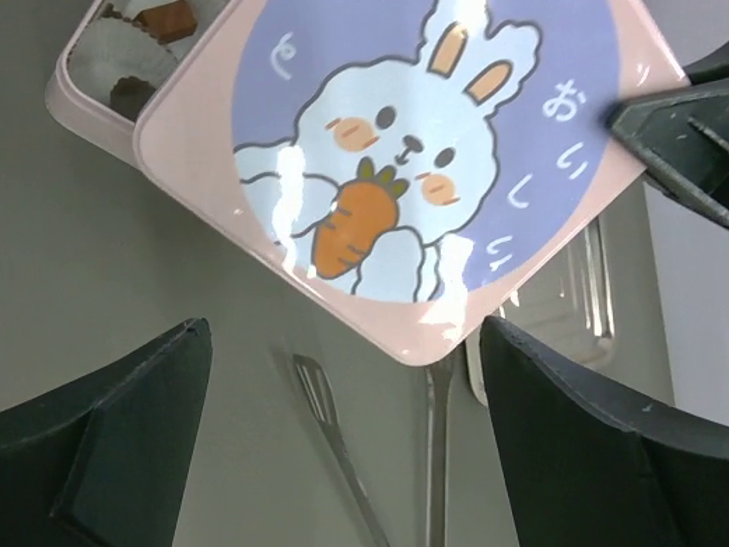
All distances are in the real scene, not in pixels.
The distance separating pixel x=60, y=263 and pixel x=183, y=302 is roughly 78 millimeters.
Pixel x=363, y=530 and pixel x=568, y=174 sit about 327 millimeters from each other.
Checking pixel x=363, y=530 against pixel x=60, y=263, the farther from the camera turns out to be pixel x=363, y=530.
Measured from the camera, the farther of pixel x=137, y=424 and pixel x=628, y=295 is pixel x=628, y=295.
Seen from the camera, of pixel x=568, y=174 and pixel x=183, y=302 the further one is pixel x=183, y=302.
The segment joining pixel x=137, y=424 and pixel x=628, y=295 has a length of 710 millimeters.
From the viewpoint of this photo, pixel x=249, y=343 is 382 millimeters away.
